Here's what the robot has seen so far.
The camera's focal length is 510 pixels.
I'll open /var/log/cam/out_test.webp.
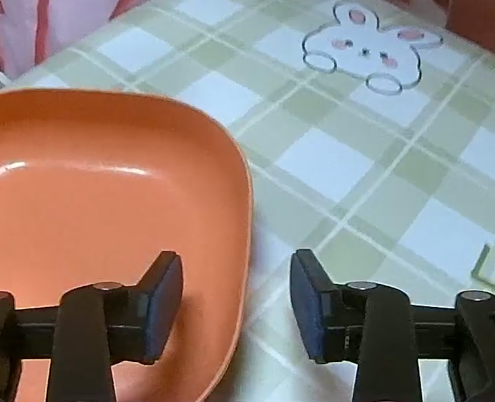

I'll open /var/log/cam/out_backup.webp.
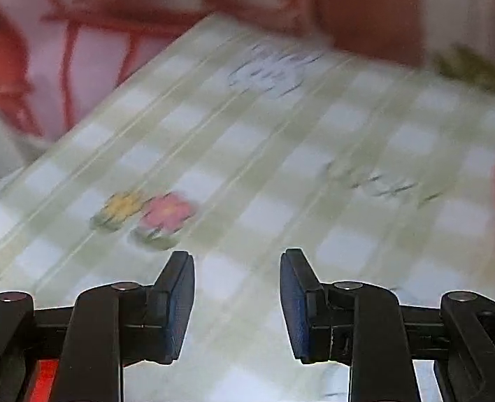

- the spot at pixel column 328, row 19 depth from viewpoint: 21.8 in
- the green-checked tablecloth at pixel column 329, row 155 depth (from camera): 17.0 in
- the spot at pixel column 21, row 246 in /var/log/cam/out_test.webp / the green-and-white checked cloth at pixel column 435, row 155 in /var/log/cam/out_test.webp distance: 7.6 in
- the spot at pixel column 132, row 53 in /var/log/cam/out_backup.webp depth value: 29.3 in
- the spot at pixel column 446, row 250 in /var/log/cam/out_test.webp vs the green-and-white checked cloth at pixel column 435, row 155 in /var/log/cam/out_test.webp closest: the spot at pixel column 446, row 250 in /var/log/cam/out_test.webp
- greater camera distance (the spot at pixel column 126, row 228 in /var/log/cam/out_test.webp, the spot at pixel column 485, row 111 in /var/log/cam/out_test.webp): the spot at pixel column 485, row 111 in /var/log/cam/out_test.webp
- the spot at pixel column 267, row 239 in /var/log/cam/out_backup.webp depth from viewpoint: 15.3 in
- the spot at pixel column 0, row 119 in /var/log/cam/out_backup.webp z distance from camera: 41.7 in
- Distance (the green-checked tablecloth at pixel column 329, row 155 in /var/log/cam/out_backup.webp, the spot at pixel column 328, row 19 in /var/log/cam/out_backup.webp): 8.1 in
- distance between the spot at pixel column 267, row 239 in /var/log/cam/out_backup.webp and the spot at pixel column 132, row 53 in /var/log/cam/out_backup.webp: 18.6 in
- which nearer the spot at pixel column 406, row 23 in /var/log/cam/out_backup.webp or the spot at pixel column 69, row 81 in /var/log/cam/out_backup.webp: the spot at pixel column 406, row 23 in /var/log/cam/out_backup.webp
